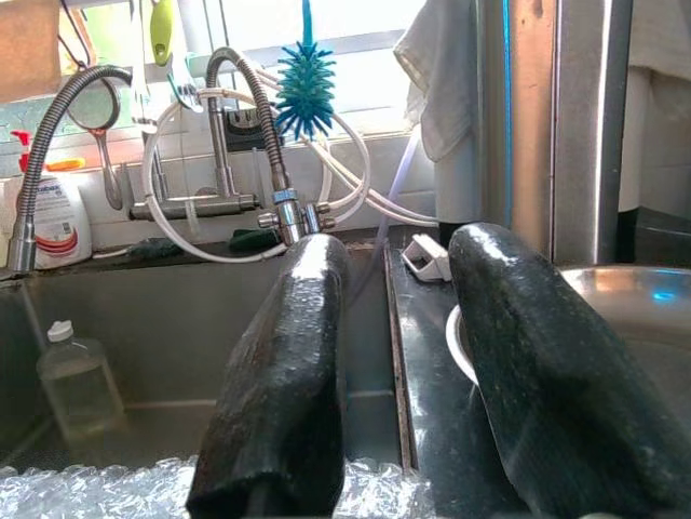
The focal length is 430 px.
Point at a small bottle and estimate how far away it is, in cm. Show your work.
Position in the image: (76, 373)
Endpoints: (55, 322), (99, 433)
Apparent span = sqrt((99 - 55)^2 + (433 - 322)^2) = 119 px
Real span: about 16.6 cm
Distance from the camera = focal length * real span / apparent span = 430 * 16.6 / 119 = 60.0 cm
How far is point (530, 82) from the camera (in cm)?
31.8
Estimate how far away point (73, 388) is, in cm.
57.6
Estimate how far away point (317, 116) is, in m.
0.41
